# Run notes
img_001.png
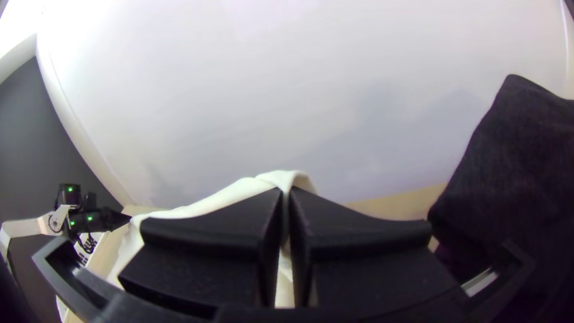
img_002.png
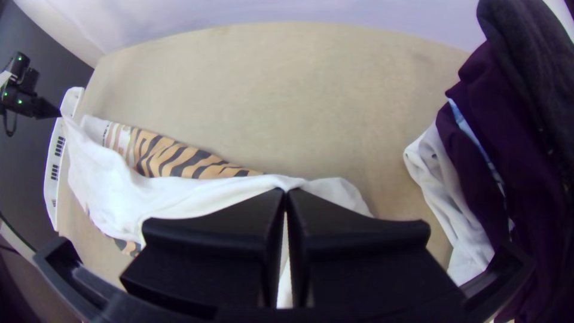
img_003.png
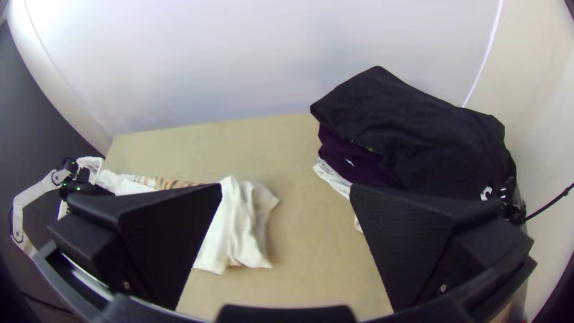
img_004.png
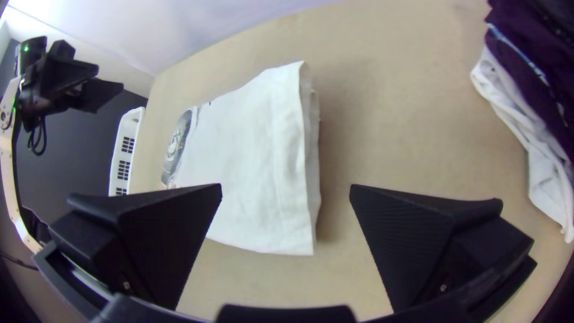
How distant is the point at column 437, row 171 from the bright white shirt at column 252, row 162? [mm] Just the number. 200
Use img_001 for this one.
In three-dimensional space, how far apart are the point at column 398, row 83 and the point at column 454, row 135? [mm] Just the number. 172
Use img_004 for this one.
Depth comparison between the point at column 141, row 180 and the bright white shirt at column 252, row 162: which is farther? point at column 141, row 180
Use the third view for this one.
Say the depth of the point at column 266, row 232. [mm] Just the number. 384
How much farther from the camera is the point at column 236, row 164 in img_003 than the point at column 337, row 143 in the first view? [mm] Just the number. 121
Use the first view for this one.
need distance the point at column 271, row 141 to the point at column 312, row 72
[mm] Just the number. 160
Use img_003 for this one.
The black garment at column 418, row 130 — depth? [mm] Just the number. 261
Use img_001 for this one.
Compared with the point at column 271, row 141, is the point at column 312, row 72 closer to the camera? yep
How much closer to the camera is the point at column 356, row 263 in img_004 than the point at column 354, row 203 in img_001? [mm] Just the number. 84
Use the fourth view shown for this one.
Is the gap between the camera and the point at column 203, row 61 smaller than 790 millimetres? yep
